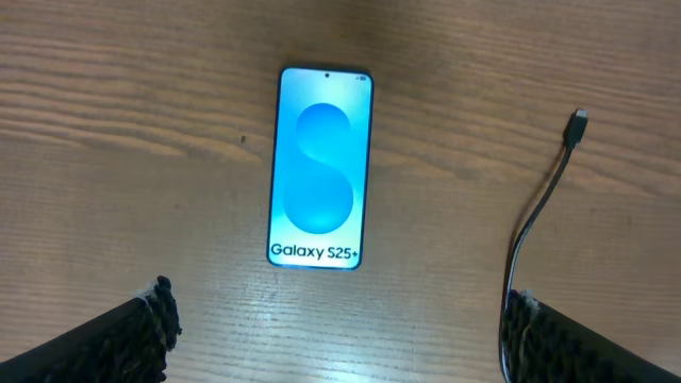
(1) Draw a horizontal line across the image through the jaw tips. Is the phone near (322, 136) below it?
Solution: no
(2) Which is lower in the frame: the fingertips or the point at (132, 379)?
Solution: the point at (132, 379)
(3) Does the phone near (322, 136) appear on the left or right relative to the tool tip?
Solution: left
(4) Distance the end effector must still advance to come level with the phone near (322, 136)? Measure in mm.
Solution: 193
